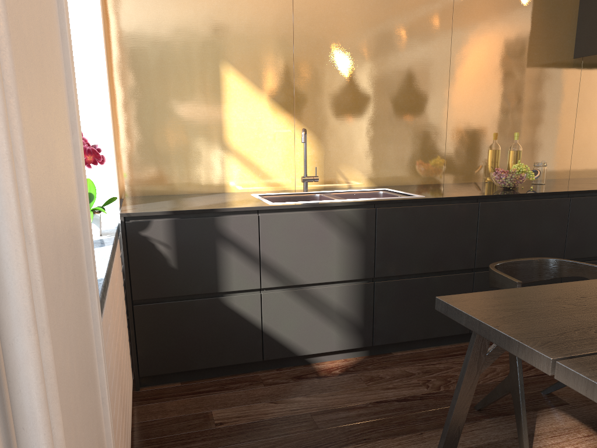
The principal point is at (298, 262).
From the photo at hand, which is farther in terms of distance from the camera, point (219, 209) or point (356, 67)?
point (356, 67)

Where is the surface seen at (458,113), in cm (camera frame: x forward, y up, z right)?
(349, 101, 108)

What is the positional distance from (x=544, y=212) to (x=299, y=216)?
1.50 m

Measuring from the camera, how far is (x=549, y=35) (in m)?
3.56

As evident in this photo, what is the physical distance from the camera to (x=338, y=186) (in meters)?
3.36

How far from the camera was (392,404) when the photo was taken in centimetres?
240

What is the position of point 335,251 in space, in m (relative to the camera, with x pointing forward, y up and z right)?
(2.69, 0.06, 0.19)

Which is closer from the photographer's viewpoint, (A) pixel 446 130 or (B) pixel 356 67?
(B) pixel 356 67

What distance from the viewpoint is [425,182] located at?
354cm

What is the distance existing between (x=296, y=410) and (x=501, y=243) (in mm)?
1552

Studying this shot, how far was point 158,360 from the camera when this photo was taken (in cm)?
255

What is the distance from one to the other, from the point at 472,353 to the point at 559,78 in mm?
2786

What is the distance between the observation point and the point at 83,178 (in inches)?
44.0

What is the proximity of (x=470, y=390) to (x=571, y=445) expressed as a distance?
24.1 inches

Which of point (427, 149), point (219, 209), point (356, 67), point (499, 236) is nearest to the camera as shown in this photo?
point (219, 209)

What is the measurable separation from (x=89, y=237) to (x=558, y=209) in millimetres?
2772

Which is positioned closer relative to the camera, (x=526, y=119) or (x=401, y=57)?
(x=401, y=57)

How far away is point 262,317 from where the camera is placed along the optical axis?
2.66 meters

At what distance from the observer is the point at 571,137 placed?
12.5 feet

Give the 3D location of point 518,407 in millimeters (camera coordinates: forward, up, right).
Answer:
(2003, -562, 853)

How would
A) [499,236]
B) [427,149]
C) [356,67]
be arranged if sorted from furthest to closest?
[427,149] → [356,67] → [499,236]

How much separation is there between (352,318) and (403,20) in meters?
1.91

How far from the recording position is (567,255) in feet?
10.3
